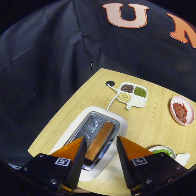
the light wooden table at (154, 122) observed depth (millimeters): 328
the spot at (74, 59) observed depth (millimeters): 743
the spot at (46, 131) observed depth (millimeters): 341
